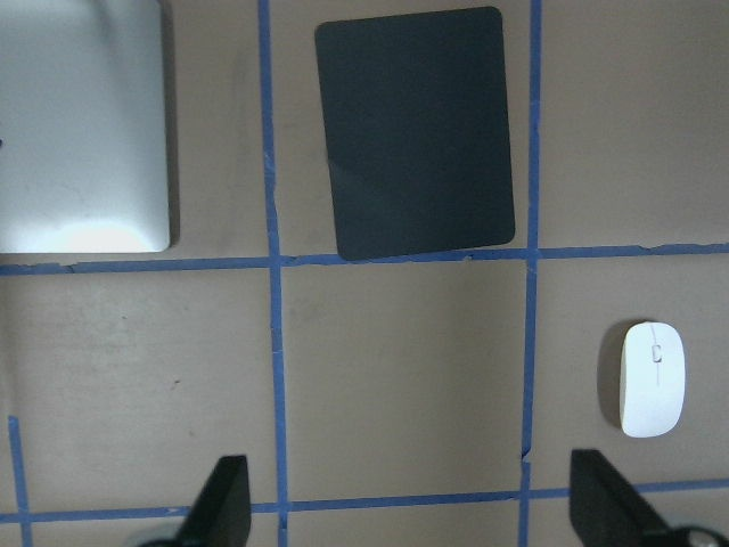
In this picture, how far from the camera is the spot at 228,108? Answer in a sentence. The distance from the camera to the spot at 228,108 comes out to 453mm.
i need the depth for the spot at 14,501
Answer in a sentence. The distance from the camera to the spot at 14,501 comes out to 493mm.
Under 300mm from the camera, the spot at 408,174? No
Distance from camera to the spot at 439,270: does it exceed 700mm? No
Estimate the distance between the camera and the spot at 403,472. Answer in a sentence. The spot at 403,472 has a depth from the camera of 514mm.
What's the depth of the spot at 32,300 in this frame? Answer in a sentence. The distance from the camera to the spot at 32,300 is 467mm.
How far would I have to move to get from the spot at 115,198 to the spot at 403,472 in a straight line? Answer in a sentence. The segment joining the spot at 115,198 and the spot at 403,472 has a length of 365mm.
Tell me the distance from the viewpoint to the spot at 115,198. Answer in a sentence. Looking through the camera, the spot at 115,198 is about 454mm away.
